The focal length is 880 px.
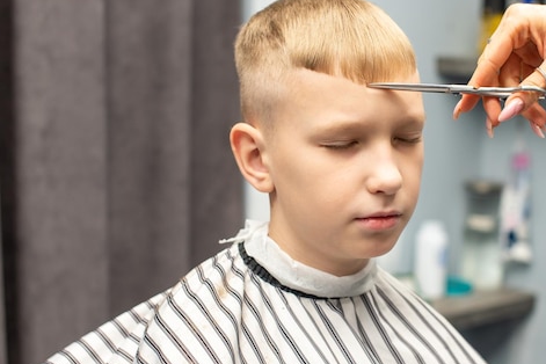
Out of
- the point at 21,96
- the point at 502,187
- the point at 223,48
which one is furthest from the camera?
the point at 502,187

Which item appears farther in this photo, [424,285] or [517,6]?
[424,285]

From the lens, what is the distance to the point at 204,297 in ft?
4.01

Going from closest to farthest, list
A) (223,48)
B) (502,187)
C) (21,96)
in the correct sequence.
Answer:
(21,96), (223,48), (502,187)

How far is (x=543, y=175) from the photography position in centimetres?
268

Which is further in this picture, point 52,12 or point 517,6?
point 52,12

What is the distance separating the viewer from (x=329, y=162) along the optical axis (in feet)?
3.90

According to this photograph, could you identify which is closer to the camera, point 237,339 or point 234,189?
point 237,339

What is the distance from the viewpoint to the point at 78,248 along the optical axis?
197 cm

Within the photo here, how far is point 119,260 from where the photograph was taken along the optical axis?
2.13 meters

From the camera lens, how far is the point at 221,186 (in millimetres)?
2284

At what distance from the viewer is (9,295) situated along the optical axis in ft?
6.41

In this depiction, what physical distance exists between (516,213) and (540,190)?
10 cm

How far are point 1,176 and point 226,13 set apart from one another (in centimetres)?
72

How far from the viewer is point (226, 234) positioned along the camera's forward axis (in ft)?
7.53

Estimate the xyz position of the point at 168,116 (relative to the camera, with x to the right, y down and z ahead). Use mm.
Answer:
(-252, -158, 2125)

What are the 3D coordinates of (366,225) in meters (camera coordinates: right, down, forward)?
(0.13, 0.06, 1.19)

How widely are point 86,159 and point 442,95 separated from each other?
127 centimetres

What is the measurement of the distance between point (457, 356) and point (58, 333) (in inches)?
39.1

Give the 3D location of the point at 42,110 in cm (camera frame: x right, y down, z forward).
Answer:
(-49, -15, 189)

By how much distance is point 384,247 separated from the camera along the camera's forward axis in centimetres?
121

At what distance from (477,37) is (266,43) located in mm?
1715

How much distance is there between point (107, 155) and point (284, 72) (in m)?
0.90
